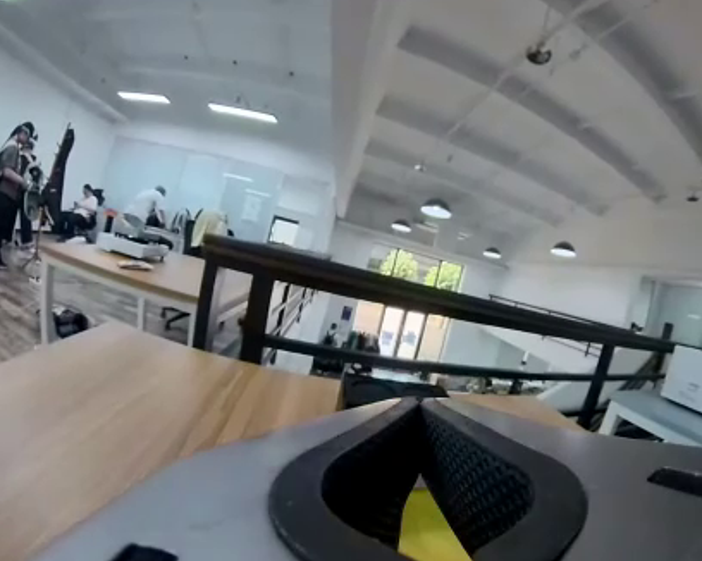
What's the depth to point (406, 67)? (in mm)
Close to 2788 mm.

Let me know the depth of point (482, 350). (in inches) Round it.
Its depth is about 224 in.

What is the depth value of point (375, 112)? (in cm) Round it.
378 cm from the camera.

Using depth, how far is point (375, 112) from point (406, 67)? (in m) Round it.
That's roughly 1.04 m.

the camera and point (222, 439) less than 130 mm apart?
no

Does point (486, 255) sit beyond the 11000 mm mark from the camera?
no

